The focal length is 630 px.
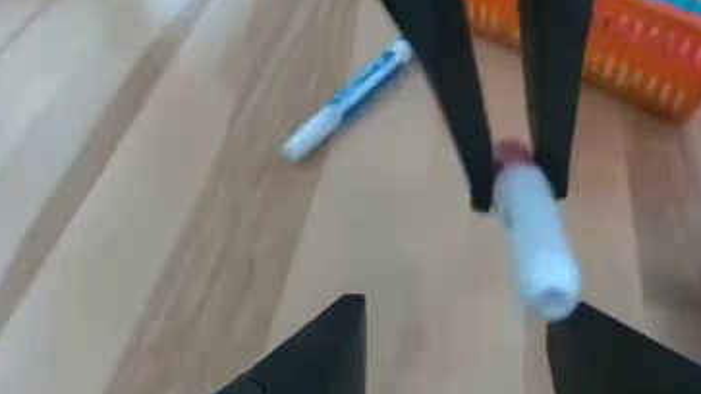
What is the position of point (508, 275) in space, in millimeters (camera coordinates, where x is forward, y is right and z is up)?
(232, 60, -29)

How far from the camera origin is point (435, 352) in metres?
0.212

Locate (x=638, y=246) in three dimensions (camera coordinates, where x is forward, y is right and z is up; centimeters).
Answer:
(23.9, 11.4, -1.9)

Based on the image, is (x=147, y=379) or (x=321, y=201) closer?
(x=147, y=379)

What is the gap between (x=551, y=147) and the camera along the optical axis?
132mm

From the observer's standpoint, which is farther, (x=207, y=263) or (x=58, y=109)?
(x=58, y=109)

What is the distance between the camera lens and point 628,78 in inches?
11.15

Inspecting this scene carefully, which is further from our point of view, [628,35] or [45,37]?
[45,37]

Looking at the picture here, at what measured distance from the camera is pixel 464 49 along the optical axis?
0.132 m

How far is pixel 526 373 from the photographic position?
205 mm

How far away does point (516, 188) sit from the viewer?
0.403 ft

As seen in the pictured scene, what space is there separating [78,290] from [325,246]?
0.090 m

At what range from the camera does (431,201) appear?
25.6cm

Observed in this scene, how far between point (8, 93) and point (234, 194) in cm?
12.8

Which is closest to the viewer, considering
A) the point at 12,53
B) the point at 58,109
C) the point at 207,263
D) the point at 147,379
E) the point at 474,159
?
the point at 474,159

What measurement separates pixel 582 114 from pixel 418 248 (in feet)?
0.370

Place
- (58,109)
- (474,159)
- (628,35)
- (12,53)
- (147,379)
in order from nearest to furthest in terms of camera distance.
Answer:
1. (474,159)
2. (147,379)
3. (628,35)
4. (58,109)
5. (12,53)

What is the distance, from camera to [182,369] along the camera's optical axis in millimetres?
211

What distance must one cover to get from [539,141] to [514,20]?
0.645ft

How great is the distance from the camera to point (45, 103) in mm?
300

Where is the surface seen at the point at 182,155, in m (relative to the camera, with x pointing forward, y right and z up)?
(0.276, -0.071, 0.018)

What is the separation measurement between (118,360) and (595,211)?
0.188m

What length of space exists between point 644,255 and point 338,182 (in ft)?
0.412
